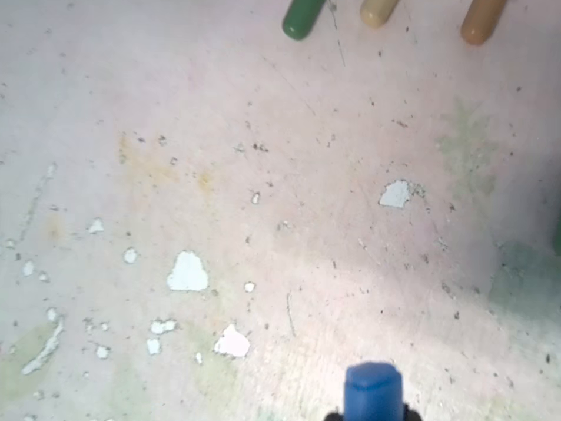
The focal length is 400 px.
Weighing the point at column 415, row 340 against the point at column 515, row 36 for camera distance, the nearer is the point at column 515, row 36.
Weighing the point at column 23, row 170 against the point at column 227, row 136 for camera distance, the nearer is the point at column 227, row 136.
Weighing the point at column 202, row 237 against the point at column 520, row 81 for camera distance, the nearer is the point at column 520, row 81.
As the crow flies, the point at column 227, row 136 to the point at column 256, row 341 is 8cm.
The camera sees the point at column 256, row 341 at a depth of 18cm.
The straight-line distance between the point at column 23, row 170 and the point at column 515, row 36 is 24cm.
